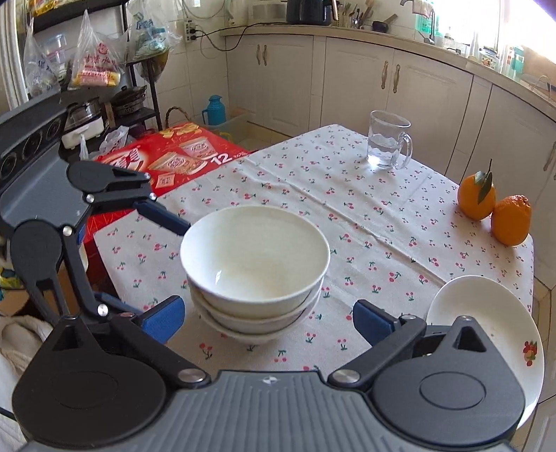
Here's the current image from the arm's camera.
Q: Of the red carton near 173,156 and the spot at 485,179, which lies nearer to the camera?
A: the spot at 485,179
Q: Tell which is farther away: the spot at 247,132 or the spot at 62,309.
A: the spot at 247,132
Q: Tell me how far into the scene the spot at 98,150 sits, measured from the camera.
A: around 947 mm
Q: camera to the spot at 145,341 distance pls
A: around 66 mm
Q: Let me check the distance from the spot at 62,309 to the red carton near 173,156.
A: around 499 mm
Q: what is distance of the spot at 389,364 to the camera
A: around 62 mm
